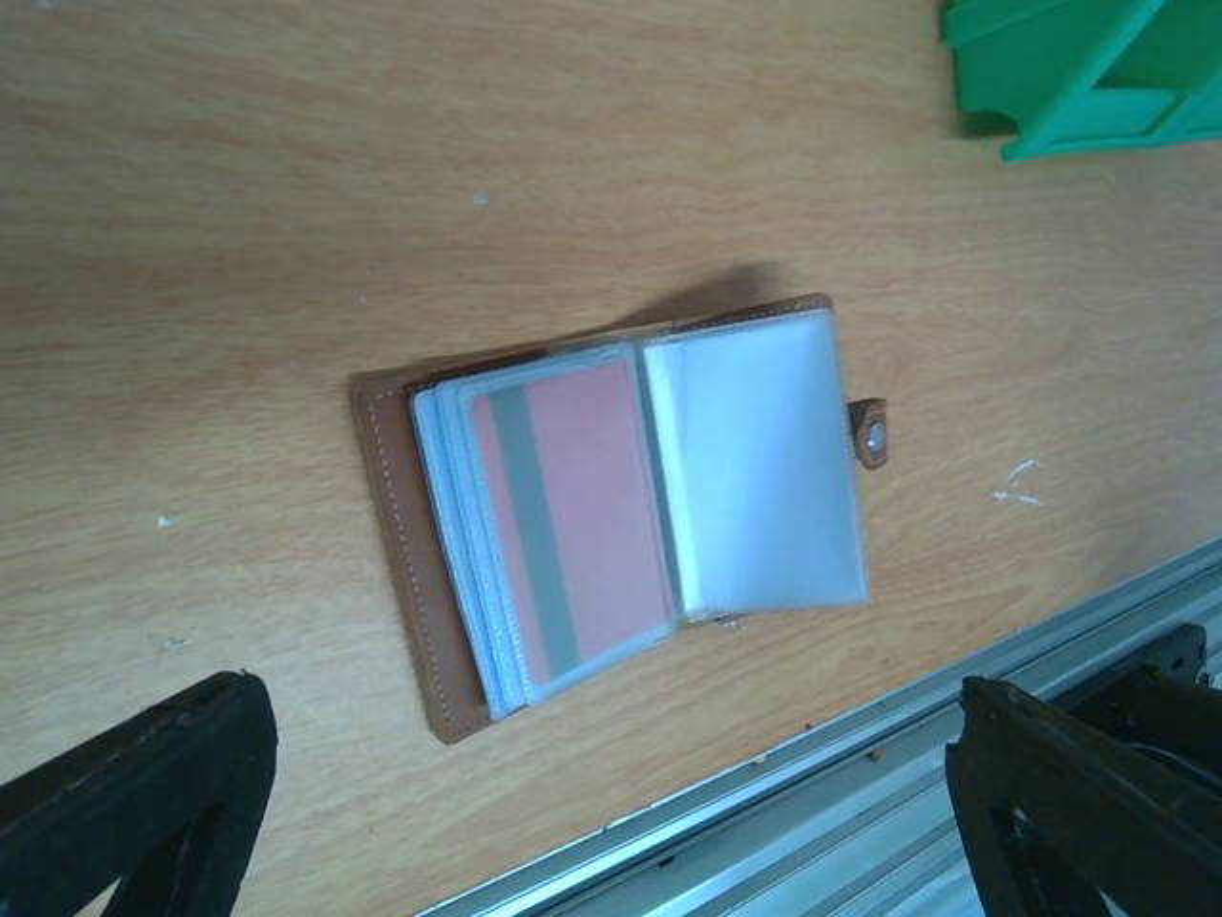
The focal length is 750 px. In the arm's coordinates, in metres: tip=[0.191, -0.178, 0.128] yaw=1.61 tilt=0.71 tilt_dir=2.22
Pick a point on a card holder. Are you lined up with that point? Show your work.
Card holder: pixel (401, 411)
Spot straight below the gripper: (346, 552)
Offset right in the image ≈ 0.013 m
Offset up in the image ≈ 0.038 m
Image right, in the arm's axes = (cos(yaw), sin(yaw)) = (cos(1.61), sin(1.61)) = (-0.039, 0.999)
Image up, in the arm's axes = (-sin(yaw), cos(yaw)) = (-0.999, -0.039)
Move = offset right × image right + offset up × image up = 0.013 × (-0.039, 0.999) + 0.038 × (-0.999, -0.039) = (-0.038, 0.012) m
New position = tip + move = (0.191, -0.178) + (-0.038, 0.012) = (0.153, -0.166) m
Distance to move = √((-0.038)² + 0.012²) = 0.040 m
Lined up (within 0.02 m)? 0.040 ≥ 0.02, so no
